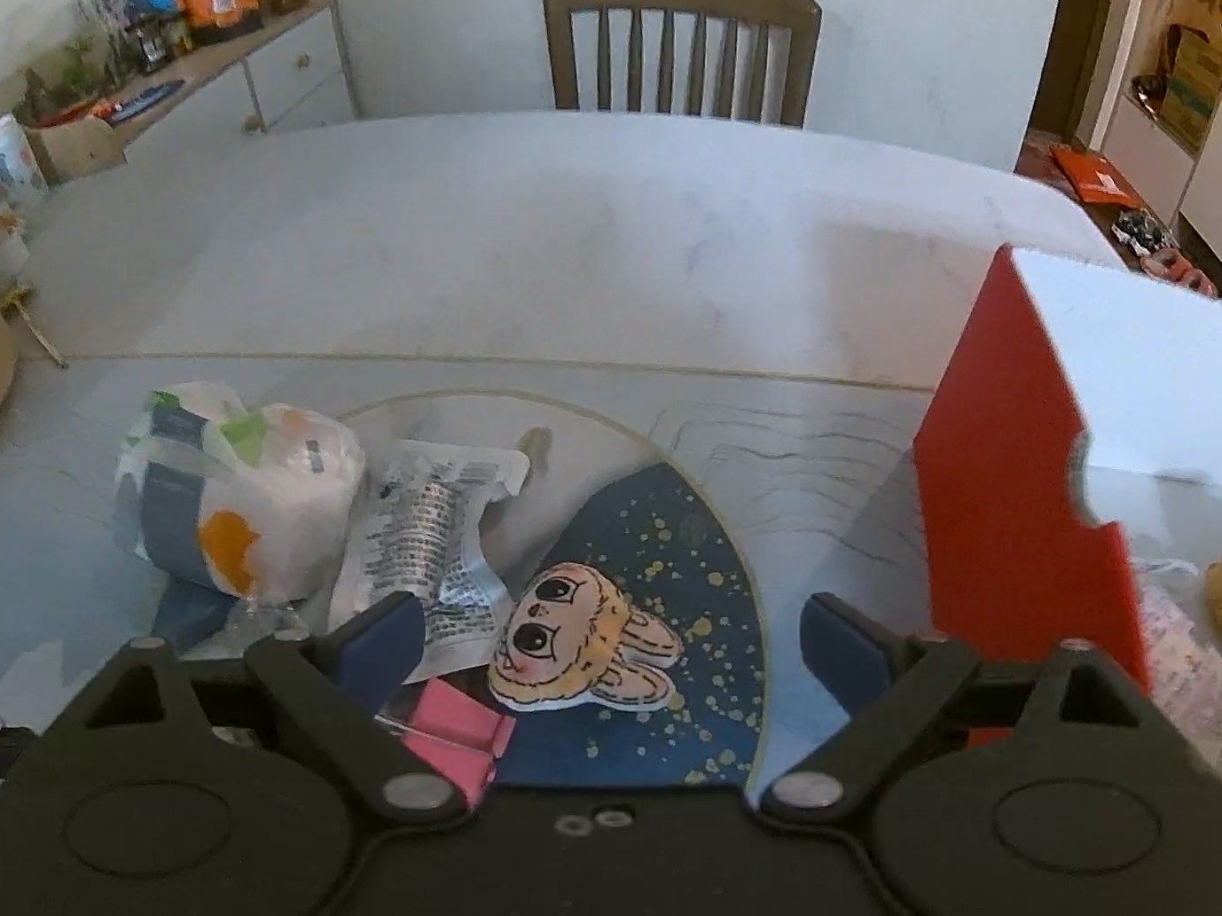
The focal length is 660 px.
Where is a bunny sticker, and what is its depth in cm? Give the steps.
Pixel: (573, 645)
Opposite edges: (498, 635), (683, 643)
Span in the image = sqrt((683 - 498)^2 + (643 - 635)^2) = 185 px
True span ≈ 5.9 cm
Distance = focal length * true span / span in the image = 660 * 5.9 / 185 = 21.0 cm
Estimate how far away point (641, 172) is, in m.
0.43
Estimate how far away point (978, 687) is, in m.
0.07
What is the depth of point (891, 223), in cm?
39.6
